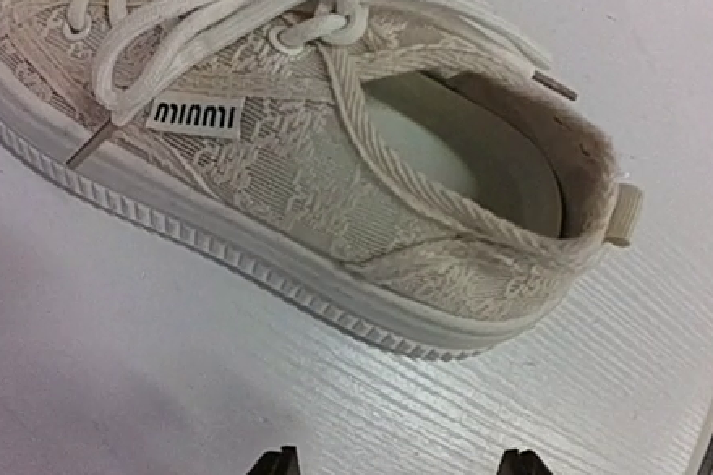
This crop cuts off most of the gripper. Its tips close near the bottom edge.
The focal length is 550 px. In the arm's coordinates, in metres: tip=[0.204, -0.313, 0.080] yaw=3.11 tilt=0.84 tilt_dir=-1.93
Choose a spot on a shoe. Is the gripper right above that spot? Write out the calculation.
Shoe: at (339, 128)
Spot straight below the gripper: (322, 431)
Error right in the image ≈ -0.013 m, ignoring height (the point only appears right of the landing spot because of the viewpoint)
Error up in the image ≈ 0.073 m
Image right, in the arm's axes = (cos(yaw), sin(yaw)) = (cos(3.11), sin(3.11)) = (-1.000, 0.032)
Image up, in the arm's axes = (-sin(yaw), cos(yaw)) = (-0.032, -1.000)
Move = error right × image right + error up × image up = -0.013 × (-1.000, 0.032) + 0.073 × (-0.032, -1.000) = (0.011, -0.073) m
Target = tip + move = (0.204, -0.313) + (0.011, -0.073) = (0.215, -0.386) m
Length of the move = √(0.011² + (-0.073)²) = 0.074 m
Lined up (within 0.02 m)? 0.074 ≥ 0.02, so no
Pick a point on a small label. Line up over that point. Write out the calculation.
Small label: at (190, 114)
Spot straight below the gripper: (322, 431)
Error right in the image ≈ -0.047 m
Error up in the image ≈ 0.077 m
Image right, in the arm's axes = (cos(yaw), sin(yaw)) = (cos(3.11), sin(3.11)) = (-1.000, 0.032)
Image up, in the arm's axes = (-sin(yaw), cos(yaw)) = (-0.032, -1.000)
Move = error right × image right + error up × image up = -0.047 × (-1.000, 0.032) + 0.077 × (-0.032, -1.000) = (0.045, -0.079) m
Target = tip + move = (0.204, -0.313) + (0.045, -0.079) = (0.249, -0.392) m
Length of the move = √(0.045² + (-0.079)²) = 0.091 m
Lined up already (within 0.02 m)? 0.091 ≥ 0.02, so no
